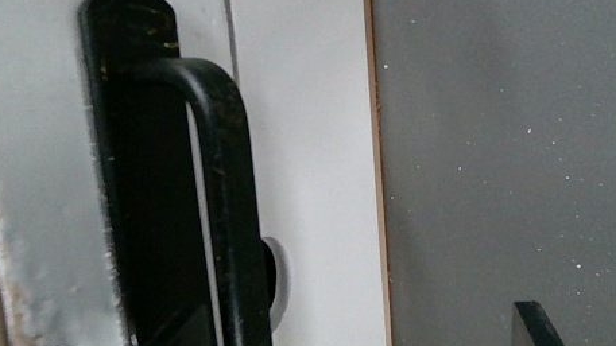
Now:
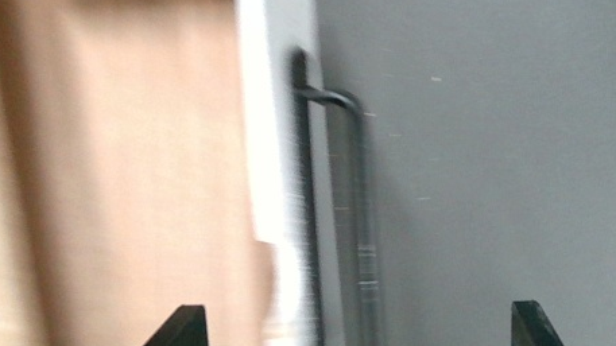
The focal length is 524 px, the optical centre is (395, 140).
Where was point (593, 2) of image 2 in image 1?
out of view
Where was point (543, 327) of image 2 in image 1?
on the gripper
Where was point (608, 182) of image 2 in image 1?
out of view
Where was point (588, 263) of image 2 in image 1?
out of view
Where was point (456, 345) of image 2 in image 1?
out of view
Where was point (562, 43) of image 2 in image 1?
out of view
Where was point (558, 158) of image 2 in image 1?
out of view
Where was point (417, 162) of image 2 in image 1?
out of view
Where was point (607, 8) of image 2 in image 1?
out of view
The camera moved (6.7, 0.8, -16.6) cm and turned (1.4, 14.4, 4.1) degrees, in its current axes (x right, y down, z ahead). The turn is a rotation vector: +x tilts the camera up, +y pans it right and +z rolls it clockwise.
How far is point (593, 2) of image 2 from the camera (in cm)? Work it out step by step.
In image 1: out of view, so can't triangulate
Estimated depth ≈ 38.4 cm
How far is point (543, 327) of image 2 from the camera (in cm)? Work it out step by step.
In image 1: it moves with the camera, so can't triangulate
Estimated depth ≈ 13.2 cm
